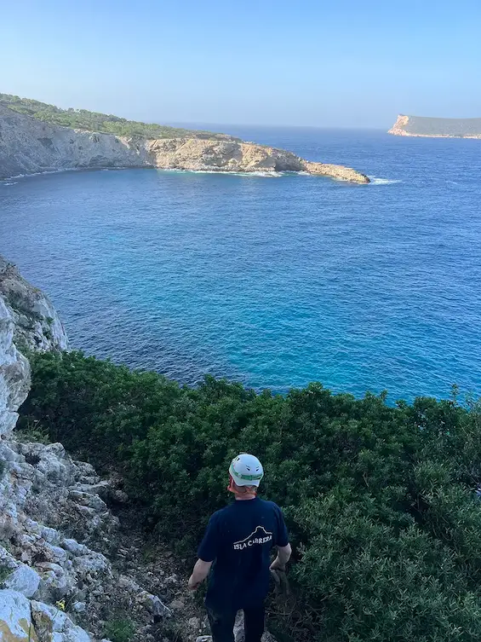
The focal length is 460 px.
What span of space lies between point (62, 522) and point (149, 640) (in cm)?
328

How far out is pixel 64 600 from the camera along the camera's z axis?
740 centimetres

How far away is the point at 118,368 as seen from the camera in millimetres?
20016

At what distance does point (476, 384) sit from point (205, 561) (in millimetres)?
31389

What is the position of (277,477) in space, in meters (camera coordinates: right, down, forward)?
(0.92, 3.83, 11.30)

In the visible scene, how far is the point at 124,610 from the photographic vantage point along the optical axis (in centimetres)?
826

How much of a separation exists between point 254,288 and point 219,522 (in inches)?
1712

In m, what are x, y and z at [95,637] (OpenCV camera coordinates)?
(-2.26, 4.93, 7.17)

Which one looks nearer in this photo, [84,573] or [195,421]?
[84,573]

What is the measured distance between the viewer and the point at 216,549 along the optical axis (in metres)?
5.90

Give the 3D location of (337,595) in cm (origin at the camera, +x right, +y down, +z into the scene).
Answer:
(169, 478, 801)

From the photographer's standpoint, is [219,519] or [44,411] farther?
[44,411]

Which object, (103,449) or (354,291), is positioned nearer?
(103,449)

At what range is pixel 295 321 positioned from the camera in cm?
4153

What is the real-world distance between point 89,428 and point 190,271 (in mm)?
39889

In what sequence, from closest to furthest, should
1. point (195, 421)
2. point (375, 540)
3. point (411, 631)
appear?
1. point (411, 631)
2. point (375, 540)
3. point (195, 421)

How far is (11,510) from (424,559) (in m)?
7.86

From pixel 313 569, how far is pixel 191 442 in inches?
228

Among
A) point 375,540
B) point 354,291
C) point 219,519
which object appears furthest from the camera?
point 354,291

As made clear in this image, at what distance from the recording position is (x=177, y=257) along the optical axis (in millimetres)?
58594

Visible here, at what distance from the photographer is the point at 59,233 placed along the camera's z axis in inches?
2616

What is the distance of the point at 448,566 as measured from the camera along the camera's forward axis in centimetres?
856

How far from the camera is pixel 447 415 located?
46.8 feet
